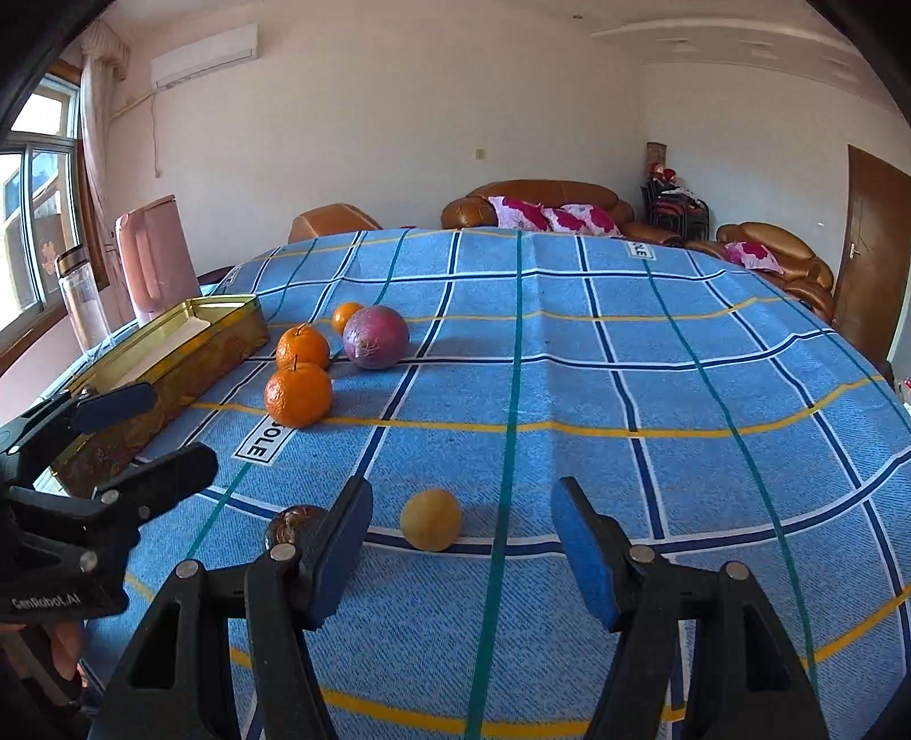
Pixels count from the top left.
1. How wide does the hand have to open to take the small yellow fruit located at x=430, y=519?
I'd say 27 mm.
2. If I'm looking through this camera, how far away is the purple fruit located at x=376, y=335?
It's roughly 242 mm from the lens.
3. If I drew a straight line from the tray located at x=171, y=365 to the small yellow fruit located at x=430, y=519, how long would it be?
My estimate is 263 mm.
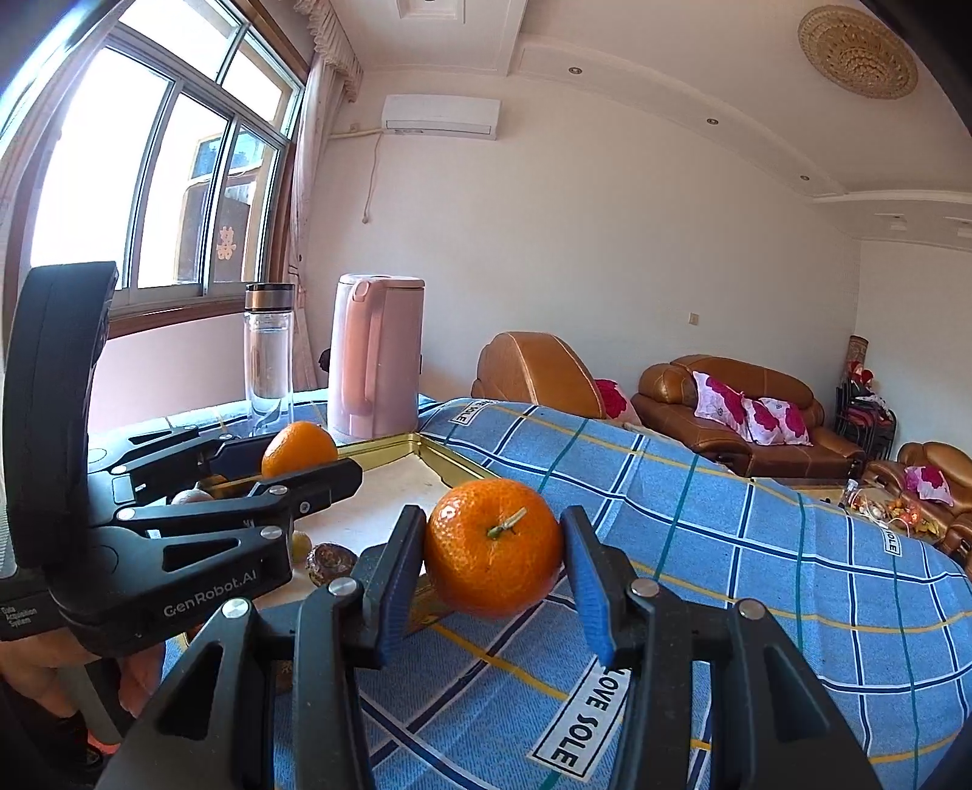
4. How wide does the hand have to open to take the stemmed mandarin?
I'd say 40 mm.
5. If I'm looking through this camera, how far away is the stemmed mandarin?
It's roughly 97 mm from the lens.
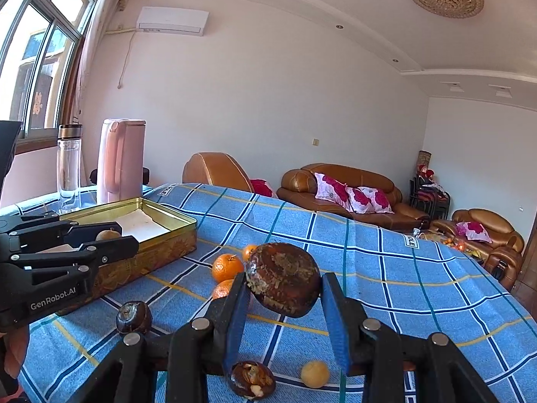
6. How wide does the hand have to open to take the dark brown wrinkled fruit?
I'd say 36 mm.
7. If I'm looking through this camera, how far away is the dark brown wrinkled fruit?
It's roughly 107 mm from the lens.
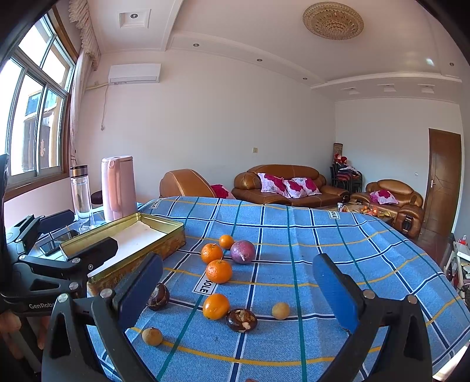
8. How wide does the hand have to open to take the purple round fruit?
I'd say 53 mm.
9. If I'm looking through this camera, how far away is the purple round fruit?
It's roughly 344 mm from the lens.
